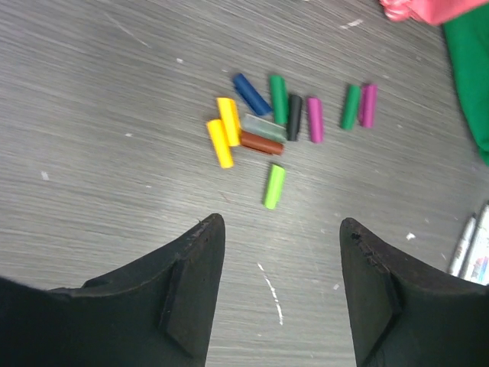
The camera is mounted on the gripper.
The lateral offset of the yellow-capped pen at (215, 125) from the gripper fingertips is 2 in to the left.
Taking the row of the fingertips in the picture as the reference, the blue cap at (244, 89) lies above it.
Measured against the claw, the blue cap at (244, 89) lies left.
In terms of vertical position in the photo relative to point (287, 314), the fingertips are further up.
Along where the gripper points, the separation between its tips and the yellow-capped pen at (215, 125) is 5 in.
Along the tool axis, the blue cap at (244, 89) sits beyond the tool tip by 6 in.
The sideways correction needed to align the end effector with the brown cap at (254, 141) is 1 in to the left.
